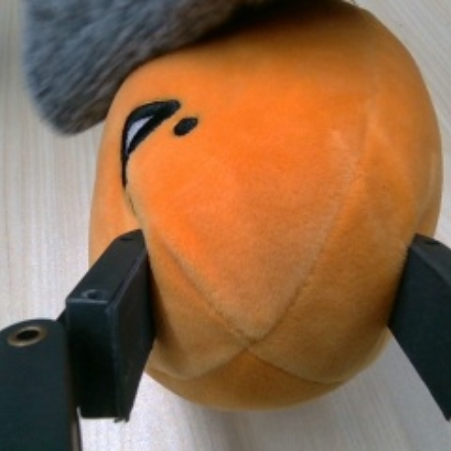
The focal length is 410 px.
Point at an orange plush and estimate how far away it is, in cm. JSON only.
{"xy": [269, 155], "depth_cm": 7.5}
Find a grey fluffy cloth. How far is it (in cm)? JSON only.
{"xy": [91, 38], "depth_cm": 11.9}
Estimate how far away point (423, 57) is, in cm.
27.6
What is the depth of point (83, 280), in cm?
7.2
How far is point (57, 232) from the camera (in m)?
0.207
